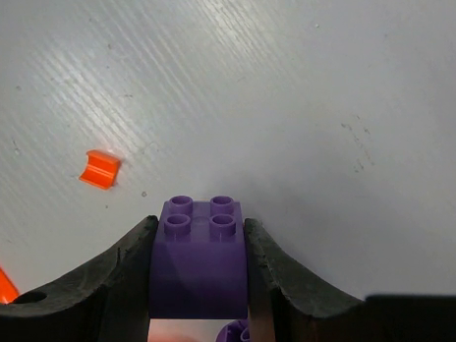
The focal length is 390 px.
- Copying the photo's arrangement of the orange clip and the purple brick at <199, 255> onto a shelf, which side would the purple brick at <199, 255> occupy, right or left?
A: right
B: left
- A
- Panning a tight window horizontally from the purple brick at <199, 255> toward the orange clip: is that a pan to the left or right?
A: right
B: left
- B
